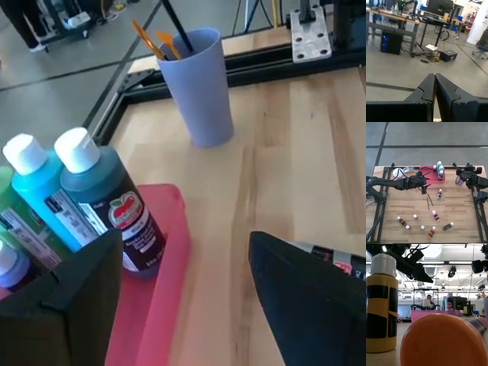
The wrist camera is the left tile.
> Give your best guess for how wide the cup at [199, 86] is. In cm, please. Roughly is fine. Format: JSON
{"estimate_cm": 7}
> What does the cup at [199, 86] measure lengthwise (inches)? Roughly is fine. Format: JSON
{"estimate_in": 5}
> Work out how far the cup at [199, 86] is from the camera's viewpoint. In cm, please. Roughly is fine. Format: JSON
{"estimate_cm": 37}
